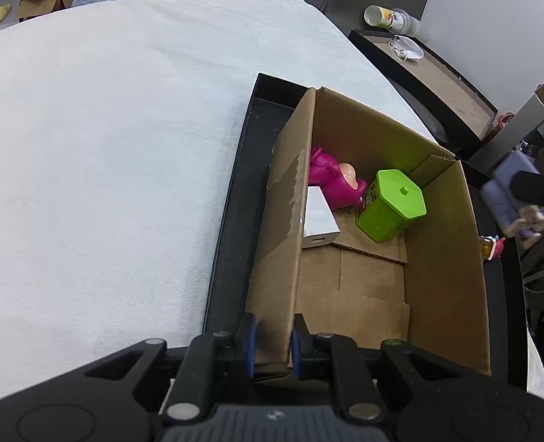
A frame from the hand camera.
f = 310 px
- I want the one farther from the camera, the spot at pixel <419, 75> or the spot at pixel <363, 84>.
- The spot at pixel <419, 75>
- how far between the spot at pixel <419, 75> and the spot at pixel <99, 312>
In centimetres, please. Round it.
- 79 centimeters
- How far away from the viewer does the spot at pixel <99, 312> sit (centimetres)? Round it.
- 19 centimeters
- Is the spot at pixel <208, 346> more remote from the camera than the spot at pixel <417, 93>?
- No
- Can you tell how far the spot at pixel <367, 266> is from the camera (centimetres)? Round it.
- 27 centimeters
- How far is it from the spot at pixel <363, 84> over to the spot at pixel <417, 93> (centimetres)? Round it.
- 16 centimeters
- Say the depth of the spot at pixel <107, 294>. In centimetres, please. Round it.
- 20 centimeters
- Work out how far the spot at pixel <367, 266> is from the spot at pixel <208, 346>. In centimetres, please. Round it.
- 21 centimeters
